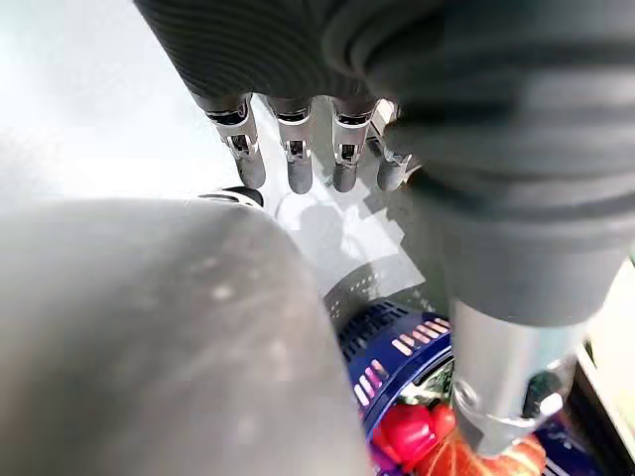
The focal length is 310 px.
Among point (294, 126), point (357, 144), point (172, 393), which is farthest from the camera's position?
point (357, 144)

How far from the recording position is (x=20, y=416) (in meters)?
0.061

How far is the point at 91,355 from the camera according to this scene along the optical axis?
0.096 metres

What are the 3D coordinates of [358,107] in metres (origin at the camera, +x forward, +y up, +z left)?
(0.122, 0.059, -0.014)

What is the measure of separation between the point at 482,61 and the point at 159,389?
10.8 centimetres

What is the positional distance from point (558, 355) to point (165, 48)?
0.115 metres

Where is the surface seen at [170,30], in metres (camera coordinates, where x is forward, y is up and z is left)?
(0.065, 0.048, 0.032)

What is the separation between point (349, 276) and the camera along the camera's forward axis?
67.2cm

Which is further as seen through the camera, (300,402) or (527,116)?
(300,402)

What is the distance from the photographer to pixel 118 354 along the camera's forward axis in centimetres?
9.7

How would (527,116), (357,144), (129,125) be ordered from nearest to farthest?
(527,116) < (357,144) < (129,125)

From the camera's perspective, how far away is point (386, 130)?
7.5 cm

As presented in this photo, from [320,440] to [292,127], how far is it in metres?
0.119

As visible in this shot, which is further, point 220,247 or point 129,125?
point 129,125

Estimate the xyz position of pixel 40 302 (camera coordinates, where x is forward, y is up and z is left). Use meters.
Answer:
(0.078, -0.011, 0.070)

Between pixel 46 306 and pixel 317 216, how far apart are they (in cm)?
54.4

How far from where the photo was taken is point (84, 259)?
3.56 inches

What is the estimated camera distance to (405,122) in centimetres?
5.7

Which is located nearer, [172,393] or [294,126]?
[172,393]

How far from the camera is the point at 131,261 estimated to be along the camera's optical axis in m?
0.092

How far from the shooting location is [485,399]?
0.087 m

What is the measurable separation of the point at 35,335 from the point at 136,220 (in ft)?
0.156

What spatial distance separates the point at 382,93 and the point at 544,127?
3.0cm
